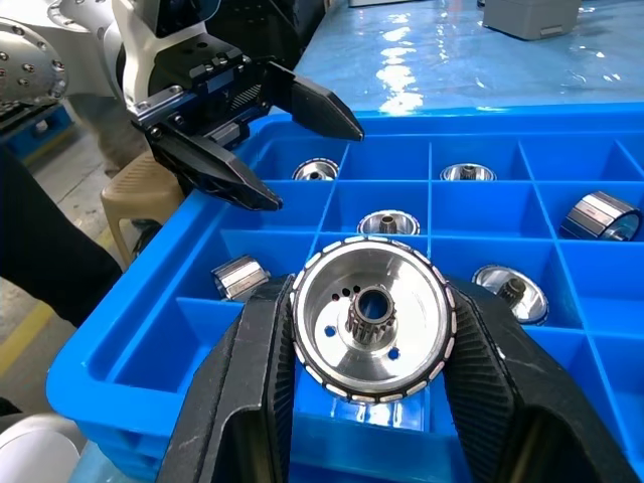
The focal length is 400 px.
Operator: Tell me the distance from the camera to pixel [585, 94]. In mm, please. No need to be exact. Say it as you would aloud.
Robot: Three hundred eighty-three millimetres.
Operator: I need to know which of pixel [450, 322] and pixel [325, 230] is farther from the camera.
Robot: Pixel [325, 230].
Operator: How far away does pixel [391, 219] sit from the point where this was shot, in mm? No need to be exact. Say it as you would aloud.
Robot: Two hundred eight millimetres.
Operator: Nearer to camera: pixel [565, 47], or pixel [640, 231]?
Robot: Pixel [640, 231].
Operator: Less than 200 millimetres from the camera: is that where pixel [350, 378] is? (Y/N)
Robot: Y.
